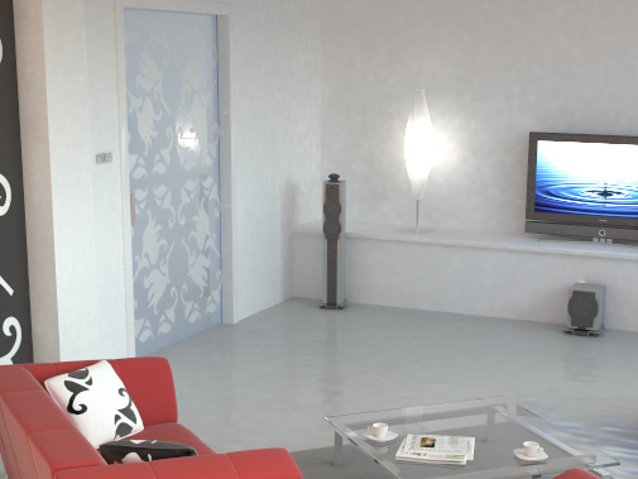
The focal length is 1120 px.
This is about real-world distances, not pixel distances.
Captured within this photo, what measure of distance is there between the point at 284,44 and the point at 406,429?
194 inches

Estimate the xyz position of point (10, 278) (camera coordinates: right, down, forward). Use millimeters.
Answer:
(-1824, 238, 6775)

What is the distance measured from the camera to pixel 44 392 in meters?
4.98

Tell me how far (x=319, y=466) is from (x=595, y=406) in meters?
2.11

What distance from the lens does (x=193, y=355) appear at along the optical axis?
8.33 m

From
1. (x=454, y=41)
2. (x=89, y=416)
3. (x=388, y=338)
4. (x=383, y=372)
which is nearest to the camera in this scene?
(x=89, y=416)

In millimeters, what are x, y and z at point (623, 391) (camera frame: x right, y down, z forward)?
(2067, 1026, 7452)

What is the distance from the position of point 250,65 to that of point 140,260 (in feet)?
6.81

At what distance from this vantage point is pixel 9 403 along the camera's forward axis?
479cm

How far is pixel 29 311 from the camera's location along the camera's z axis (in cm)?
695

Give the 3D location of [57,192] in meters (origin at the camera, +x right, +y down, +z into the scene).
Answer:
(-1.55, -0.27, 6.81)

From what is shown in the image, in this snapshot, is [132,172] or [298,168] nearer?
[132,172]

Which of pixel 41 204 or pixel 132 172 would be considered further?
pixel 132 172

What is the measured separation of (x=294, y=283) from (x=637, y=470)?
16.0ft

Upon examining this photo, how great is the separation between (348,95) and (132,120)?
3026mm

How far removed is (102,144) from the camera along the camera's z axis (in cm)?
754

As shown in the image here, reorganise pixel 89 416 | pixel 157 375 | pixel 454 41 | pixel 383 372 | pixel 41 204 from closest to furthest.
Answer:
pixel 89 416 < pixel 157 375 < pixel 41 204 < pixel 383 372 < pixel 454 41

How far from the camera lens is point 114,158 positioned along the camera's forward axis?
7.67 meters

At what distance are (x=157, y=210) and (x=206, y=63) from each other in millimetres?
1290

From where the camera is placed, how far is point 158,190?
8356 millimetres

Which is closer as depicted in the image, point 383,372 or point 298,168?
point 383,372

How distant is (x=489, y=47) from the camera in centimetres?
990

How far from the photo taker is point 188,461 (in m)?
4.19
